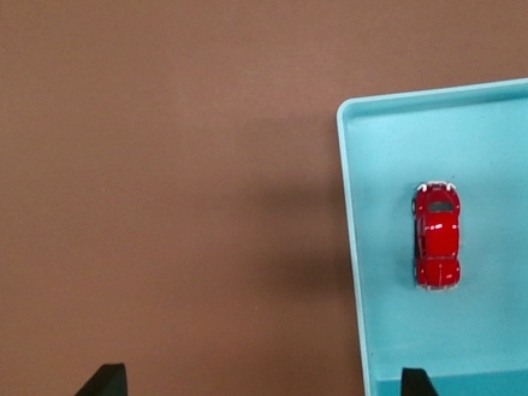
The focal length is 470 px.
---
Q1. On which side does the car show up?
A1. Right.

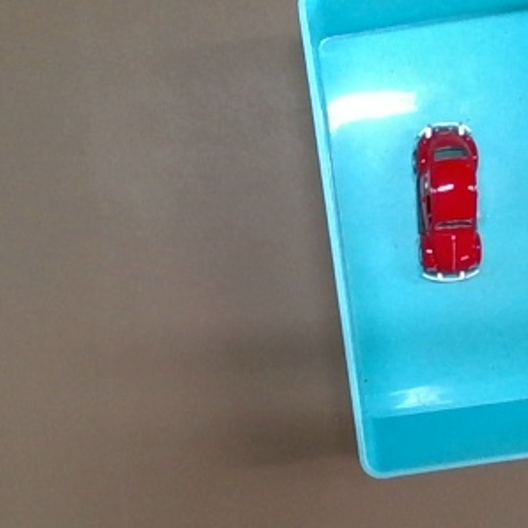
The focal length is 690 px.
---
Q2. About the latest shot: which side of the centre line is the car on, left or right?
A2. Right.

